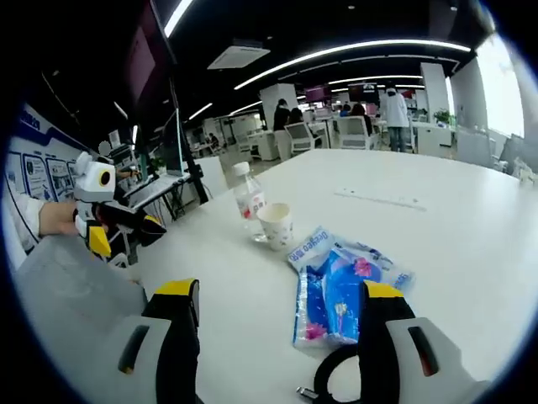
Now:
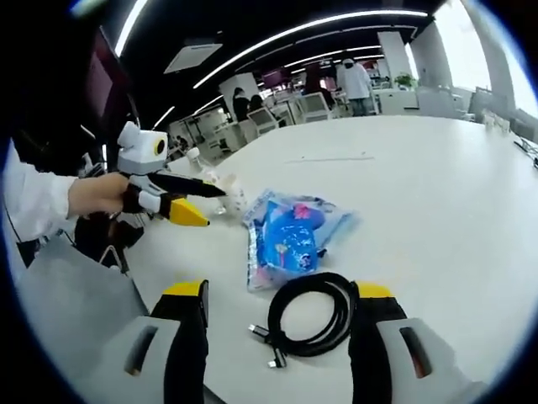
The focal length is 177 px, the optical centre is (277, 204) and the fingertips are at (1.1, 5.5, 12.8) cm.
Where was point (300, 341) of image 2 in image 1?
[347, 402]
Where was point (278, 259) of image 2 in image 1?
[338, 322]
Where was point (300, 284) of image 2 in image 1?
[351, 348]
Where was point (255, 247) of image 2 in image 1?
[305, 298]
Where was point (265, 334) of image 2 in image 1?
[313, 397]
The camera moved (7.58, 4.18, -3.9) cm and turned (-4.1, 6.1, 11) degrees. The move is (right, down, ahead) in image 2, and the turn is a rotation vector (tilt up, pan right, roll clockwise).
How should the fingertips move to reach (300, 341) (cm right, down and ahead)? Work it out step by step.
Match in image 1: (347, 402)
Lens distortion: too large to triangulate
Depth ≈ 14.4 cm
Right of the camera ≈ 2.4 cm
Down from the camera ≈ 14.3 cm
Offset = (right, down, depth) − fingertips = (2.4, 14.3, 14.4) − (1.1, 5.5, 12.8) = (1.3, 8.8, 1.6) cm
If I closed now, would that point be between the fingertips? no
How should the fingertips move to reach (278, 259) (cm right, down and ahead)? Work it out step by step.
Match in image 1: (338, 322)
Lens distortion: too large to triangulate
Depth ≈ 22.1 cm
Right of the camera ≈ 0.2 cm
Down from the camera ≈ 7.0 cm
Offset = (right, down, depth) − fingertips = (0.2, 7.0, 22.1) − (1.1, 5.5, 12.8) = (-0.9, 1.5, 9.3) cm
If I closed now, would that point be between the fingertips? no
